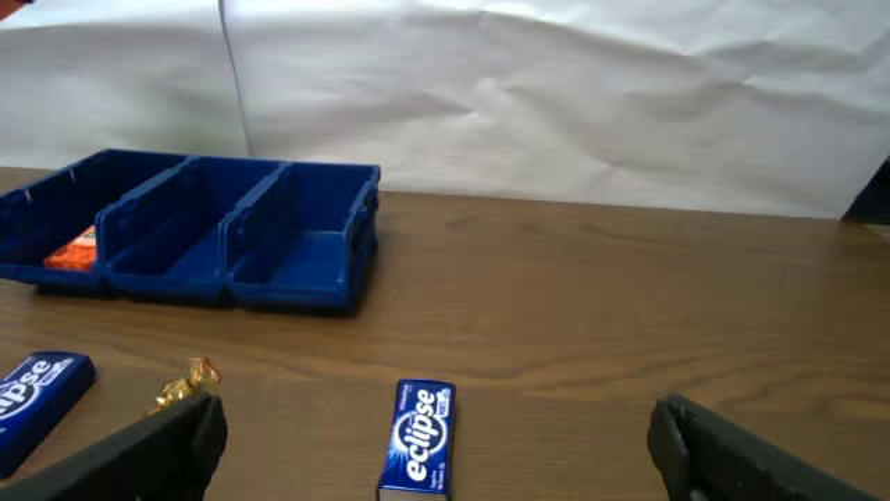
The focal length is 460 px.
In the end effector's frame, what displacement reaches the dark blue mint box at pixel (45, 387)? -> 24.8 centimeters to the left; 13.1 centimeters down; 12.9 centimeters forward
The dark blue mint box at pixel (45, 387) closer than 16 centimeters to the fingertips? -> No
